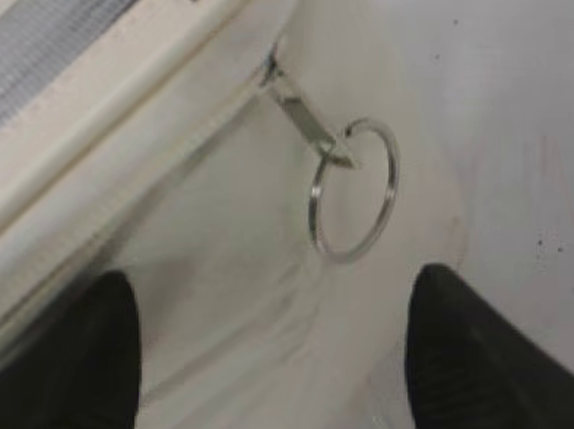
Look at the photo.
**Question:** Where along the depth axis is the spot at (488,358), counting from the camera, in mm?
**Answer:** ~89 mm

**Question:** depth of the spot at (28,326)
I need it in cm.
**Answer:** ~10.8 cm

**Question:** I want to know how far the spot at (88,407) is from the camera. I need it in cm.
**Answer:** ~9.4 cm

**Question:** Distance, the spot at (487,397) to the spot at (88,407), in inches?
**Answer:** ~2.0 in

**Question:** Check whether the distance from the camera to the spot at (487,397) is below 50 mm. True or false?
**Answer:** False

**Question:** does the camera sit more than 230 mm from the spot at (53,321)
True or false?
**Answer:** False

